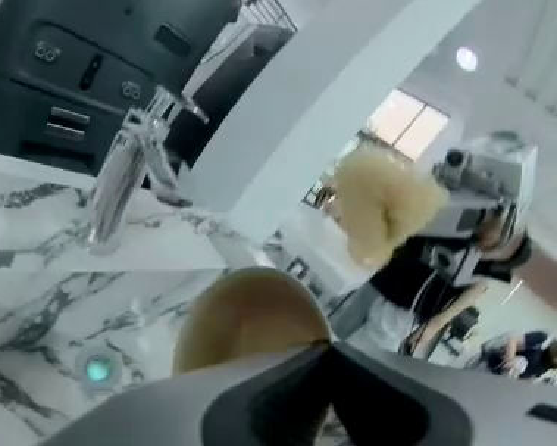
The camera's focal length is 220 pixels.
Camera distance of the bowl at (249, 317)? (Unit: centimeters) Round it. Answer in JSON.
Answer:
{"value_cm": 13}
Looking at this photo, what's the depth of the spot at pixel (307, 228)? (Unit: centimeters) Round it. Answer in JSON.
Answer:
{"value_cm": 72}
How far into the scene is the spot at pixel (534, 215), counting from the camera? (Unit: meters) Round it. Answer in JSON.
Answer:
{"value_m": 1.97}
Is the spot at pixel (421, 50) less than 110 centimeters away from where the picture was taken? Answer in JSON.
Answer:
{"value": true}
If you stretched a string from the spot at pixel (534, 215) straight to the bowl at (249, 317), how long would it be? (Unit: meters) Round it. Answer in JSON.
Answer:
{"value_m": 4.23}
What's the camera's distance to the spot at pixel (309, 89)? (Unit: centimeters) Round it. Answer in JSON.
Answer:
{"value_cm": 44}
